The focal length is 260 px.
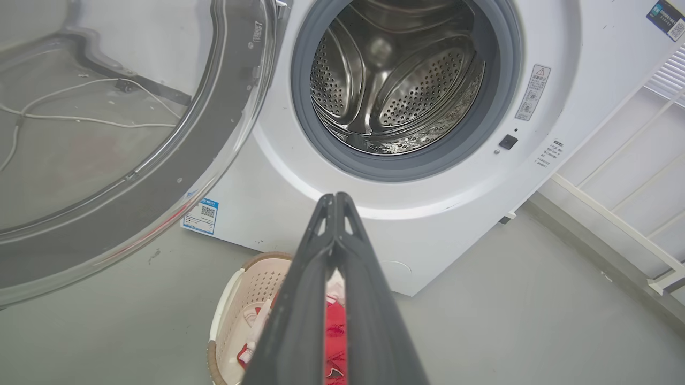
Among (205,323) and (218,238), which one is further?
(218,238)

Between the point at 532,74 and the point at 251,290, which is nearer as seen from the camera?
the point at 532,74

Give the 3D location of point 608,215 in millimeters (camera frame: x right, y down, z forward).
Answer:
(1554, 169, 1468)

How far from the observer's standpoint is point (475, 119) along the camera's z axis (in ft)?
1.460

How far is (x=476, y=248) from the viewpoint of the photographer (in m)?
1.062

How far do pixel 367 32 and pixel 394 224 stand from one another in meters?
0.510

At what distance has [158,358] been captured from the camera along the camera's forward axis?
1.438 ft

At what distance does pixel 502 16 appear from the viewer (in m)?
0.340

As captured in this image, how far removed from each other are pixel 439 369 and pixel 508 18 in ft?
2.350

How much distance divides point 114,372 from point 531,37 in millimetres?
805

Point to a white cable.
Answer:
[80,120]

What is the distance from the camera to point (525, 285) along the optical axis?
3.309ft

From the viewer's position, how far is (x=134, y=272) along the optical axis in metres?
0.525

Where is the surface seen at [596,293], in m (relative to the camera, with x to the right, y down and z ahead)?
(1.180, 0.498, 1.165)

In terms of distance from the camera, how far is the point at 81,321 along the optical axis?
0.433 metres

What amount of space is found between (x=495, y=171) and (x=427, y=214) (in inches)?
5.74

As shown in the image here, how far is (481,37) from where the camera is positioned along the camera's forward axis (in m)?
0.379

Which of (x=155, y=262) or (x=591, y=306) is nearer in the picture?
(x=155, y=262)
